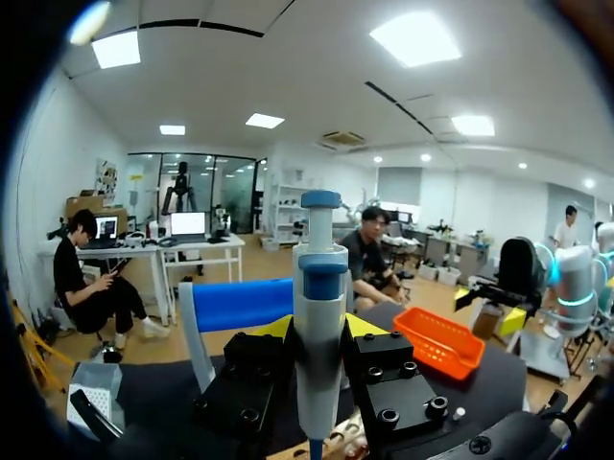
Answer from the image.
Find the depth of the spot at pixel (455, 151).
Options: 6.4 m | 1.5 m | 13.6 m | 3.1 m
3.1 m
Is the distance from the camera to the white-and-blue plastic pipette @ (318, 278) smaller than the distance from the camera to the spot at pixel (452, 92)?
Options: Yes | No
Yes
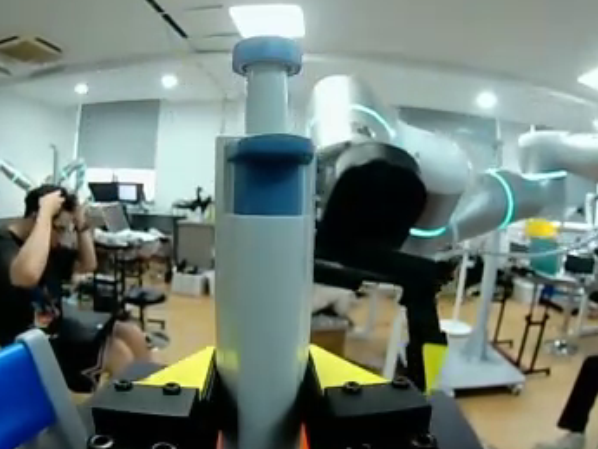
Find the depth of the spot at pixel (409, 47).
Options: 6.3 m | 3.3 m
3.3 m
Is the distance from the camera to the spot at pixel (465, 330) smaller than the distance from the camera to the spot at pixel (484, 363)?
Options: No | Yes
No
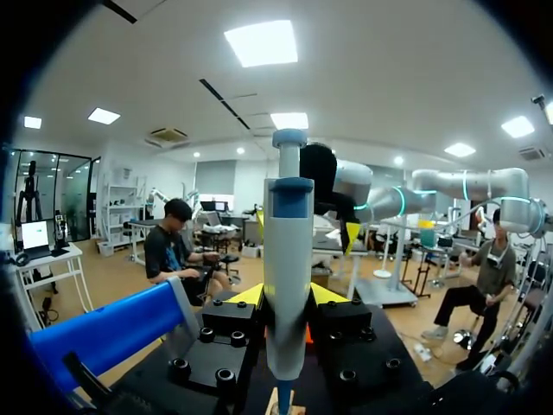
Find the depth of the spot at pixel (311, 111).
Options: 4.5 m | 1.4 m | 0.8 m | 2.5 m
2.5 m
Is the distance from the camera to the blue pipette @ (287, 251) smaller than the distance from the camera to the spot at pixel (155, 147)?
Options: No | Yes
Yes
